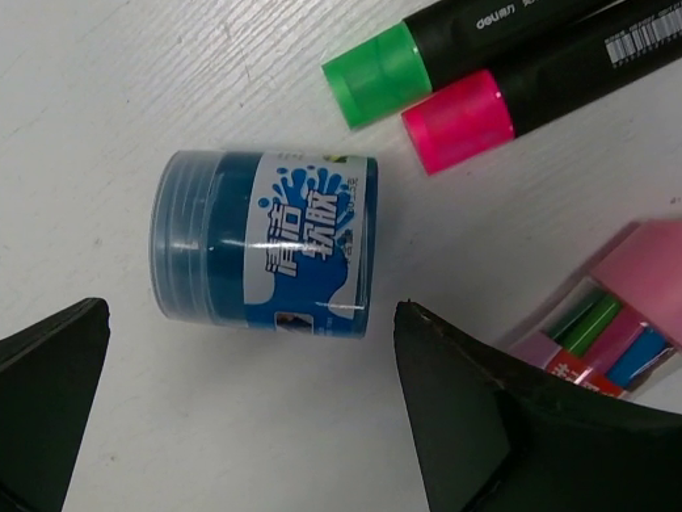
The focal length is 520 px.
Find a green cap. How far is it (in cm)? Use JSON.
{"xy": [379, 78], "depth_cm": 18.0}
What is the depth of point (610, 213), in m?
0.196
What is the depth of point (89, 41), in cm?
20.9
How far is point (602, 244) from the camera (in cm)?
20.0
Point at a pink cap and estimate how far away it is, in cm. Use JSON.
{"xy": [464, 121], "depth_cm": 18.0}
